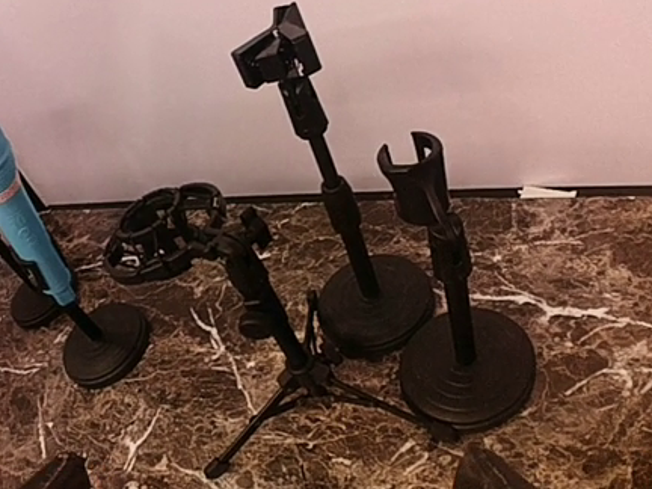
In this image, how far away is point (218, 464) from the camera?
39.2 centimetres

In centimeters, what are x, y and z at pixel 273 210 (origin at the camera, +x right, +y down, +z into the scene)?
(-6.3, -4.1, 62.8)

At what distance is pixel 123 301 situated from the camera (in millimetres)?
591

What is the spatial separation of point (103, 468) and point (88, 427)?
0.057 m

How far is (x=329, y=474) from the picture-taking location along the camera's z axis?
37.8 centimetres

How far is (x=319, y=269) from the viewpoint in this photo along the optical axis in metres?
0.539

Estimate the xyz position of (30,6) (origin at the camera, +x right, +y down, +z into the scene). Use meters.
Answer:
(-0.373, -0.304, 0.536)

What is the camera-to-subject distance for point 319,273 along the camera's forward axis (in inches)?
21.05

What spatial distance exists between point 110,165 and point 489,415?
62.9cm

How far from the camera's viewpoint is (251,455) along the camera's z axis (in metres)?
0.408

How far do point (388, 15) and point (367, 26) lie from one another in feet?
0.082

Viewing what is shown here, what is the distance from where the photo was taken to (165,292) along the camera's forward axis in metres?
0.581

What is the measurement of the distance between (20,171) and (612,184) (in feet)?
3.040

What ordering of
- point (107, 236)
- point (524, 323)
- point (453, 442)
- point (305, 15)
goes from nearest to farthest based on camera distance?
point (453, 442) < point (524, 323) < point (305, 15) < point (107, 236)

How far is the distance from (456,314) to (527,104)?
25.5 centimetres

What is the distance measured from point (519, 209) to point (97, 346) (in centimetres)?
47.4

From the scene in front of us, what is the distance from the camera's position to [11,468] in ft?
1.468

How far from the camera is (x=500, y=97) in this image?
0.483 m

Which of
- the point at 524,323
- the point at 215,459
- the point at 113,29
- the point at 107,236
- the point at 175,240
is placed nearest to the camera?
the point at 175,240

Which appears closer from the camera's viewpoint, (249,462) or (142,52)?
(249,462)

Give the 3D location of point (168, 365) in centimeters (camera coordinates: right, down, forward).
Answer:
(-15.9, 12.5, 50.0)

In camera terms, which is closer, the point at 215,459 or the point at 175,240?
the point at 175,240

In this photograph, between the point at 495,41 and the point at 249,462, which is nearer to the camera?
the point at 249,462
